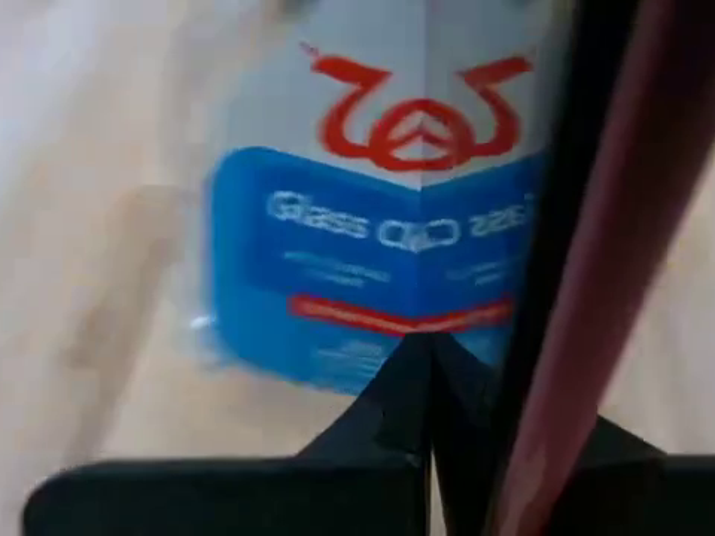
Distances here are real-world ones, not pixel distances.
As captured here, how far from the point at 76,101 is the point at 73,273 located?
11.8cm

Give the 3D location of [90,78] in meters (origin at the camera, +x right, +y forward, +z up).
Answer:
(-0.155, 0.300, 0.111)

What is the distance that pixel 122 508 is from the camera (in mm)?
37

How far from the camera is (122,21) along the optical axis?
0.330 meters

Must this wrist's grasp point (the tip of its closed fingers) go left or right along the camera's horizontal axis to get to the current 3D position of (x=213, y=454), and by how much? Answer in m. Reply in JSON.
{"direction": "left", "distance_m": 0.075}

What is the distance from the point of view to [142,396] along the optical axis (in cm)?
19.7

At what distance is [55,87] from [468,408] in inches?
12.44

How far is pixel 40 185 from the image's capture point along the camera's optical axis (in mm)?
256

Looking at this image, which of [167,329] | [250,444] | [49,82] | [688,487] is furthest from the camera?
[49,82]

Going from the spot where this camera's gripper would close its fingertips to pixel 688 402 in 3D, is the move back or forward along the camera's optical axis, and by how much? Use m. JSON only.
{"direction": "forward", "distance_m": 0.080}

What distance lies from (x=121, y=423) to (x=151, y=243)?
8.4 cm

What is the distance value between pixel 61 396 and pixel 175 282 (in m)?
0.061

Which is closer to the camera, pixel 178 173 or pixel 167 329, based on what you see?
pixel 167 329

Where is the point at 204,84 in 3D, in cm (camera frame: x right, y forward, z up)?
(-8.9, 29.6, 10.9)

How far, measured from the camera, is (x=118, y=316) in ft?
0.708

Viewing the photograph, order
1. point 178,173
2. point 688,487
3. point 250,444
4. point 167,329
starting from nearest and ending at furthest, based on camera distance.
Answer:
point 688,487 < point 250,444 < point 167,329 < point 178,173

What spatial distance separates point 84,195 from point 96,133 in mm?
45

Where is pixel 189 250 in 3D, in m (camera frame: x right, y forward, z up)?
(-0.077, 0.233, 0.008)

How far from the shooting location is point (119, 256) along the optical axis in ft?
0.762

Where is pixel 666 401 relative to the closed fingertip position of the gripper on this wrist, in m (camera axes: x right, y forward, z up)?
(0.108, 0.081, -0.036)

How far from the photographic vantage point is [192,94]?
291 mm

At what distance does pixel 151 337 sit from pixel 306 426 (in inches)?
3.01

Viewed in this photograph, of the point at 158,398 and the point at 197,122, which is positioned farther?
the point at 197,122

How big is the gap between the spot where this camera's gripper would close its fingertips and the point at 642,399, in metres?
0.132

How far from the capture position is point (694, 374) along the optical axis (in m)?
0.194

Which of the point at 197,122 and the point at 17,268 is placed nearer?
the point at 17,268

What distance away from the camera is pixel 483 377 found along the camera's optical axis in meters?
0.081
